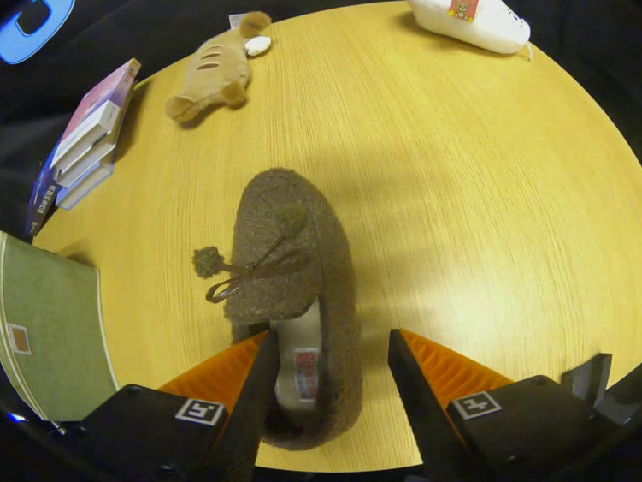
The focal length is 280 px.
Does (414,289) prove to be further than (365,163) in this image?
No

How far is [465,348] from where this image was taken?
0.177 m

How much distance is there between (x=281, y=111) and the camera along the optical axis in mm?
296

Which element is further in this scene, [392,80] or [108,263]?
[108,263]

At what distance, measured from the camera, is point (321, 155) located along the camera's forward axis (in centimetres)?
26.0

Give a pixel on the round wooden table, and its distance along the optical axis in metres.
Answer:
(506,206), 0.196 metres

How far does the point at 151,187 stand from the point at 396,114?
32.4cm

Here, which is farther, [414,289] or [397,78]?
[397,78]

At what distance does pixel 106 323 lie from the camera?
289 mm

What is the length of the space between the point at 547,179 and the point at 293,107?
286 millimetres

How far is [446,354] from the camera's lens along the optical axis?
11.0 centimetres

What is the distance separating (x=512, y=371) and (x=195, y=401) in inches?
8.47

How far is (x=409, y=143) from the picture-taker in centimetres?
23.7

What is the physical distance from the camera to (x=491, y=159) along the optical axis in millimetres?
209

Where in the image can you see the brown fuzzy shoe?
[293,283]

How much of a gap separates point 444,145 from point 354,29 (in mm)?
311

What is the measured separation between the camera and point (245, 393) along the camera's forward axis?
89 mm

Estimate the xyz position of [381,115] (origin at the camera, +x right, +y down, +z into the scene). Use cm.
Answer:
(6.1, -14.7, 25.5)

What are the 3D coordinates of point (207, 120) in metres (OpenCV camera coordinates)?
(-0.161, -0.189, 0.334)
